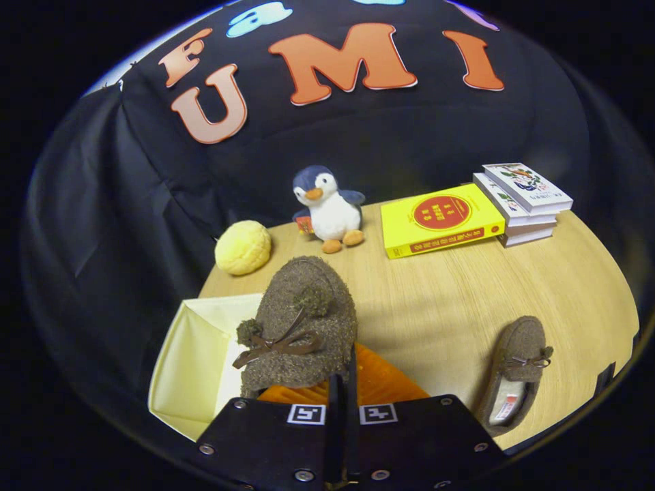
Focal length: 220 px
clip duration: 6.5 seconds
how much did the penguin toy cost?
i can't tell its price from a photo.
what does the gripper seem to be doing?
picking up or moving a shoe
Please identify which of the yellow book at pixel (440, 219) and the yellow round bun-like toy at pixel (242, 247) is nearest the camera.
The yellow book.
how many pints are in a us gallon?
8 pints
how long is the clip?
the clip is 6.5 seconds long.
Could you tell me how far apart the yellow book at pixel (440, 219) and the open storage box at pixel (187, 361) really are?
About 59.1cm.
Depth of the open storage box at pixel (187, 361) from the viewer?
About 27.5cm.
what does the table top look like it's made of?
it looks like light-coloured wood.
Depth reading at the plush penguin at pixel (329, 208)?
About 51.3cm.
